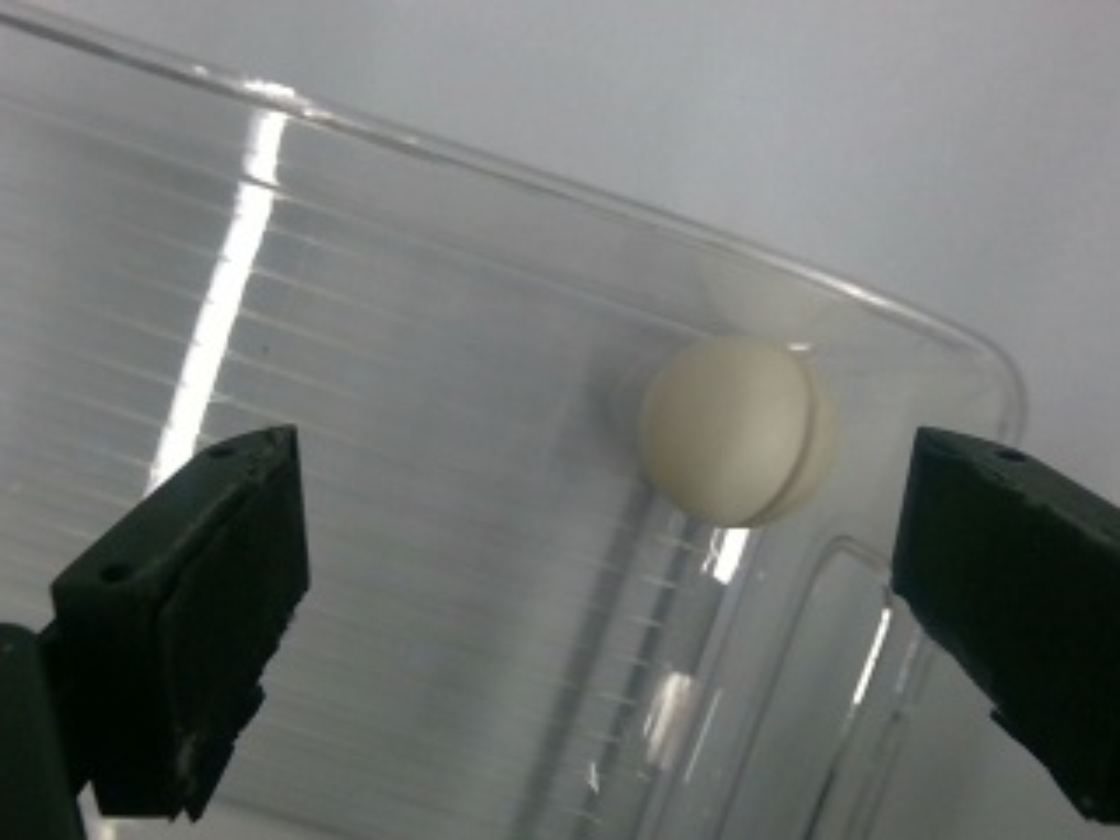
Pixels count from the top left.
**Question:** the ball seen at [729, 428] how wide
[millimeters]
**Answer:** approximately 37 mm

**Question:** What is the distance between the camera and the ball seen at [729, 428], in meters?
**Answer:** approximately 0.144 m

